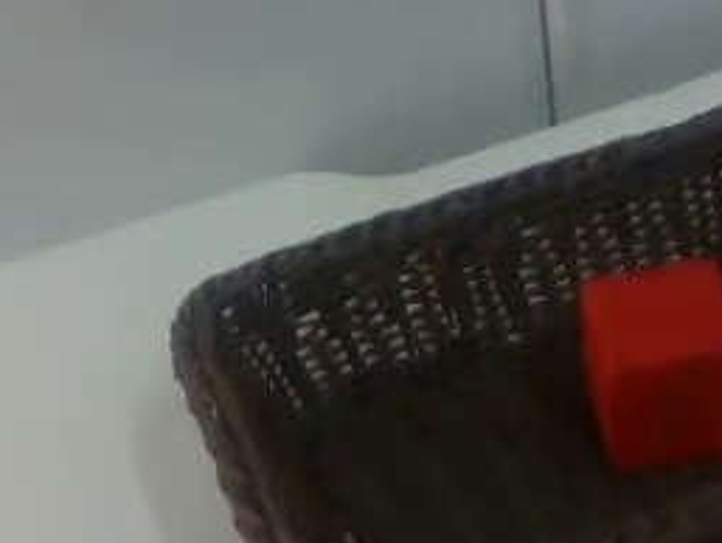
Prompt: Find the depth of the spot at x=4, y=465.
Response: approximately 670 mm

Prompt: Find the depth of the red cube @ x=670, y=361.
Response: approximately 561 mm

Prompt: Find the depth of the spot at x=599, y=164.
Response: approximately 650 mm

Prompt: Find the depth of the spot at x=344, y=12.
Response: approximately 759 mm

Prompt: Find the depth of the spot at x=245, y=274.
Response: approximately 629 mm

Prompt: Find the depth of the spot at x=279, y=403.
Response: approximately 629 mm

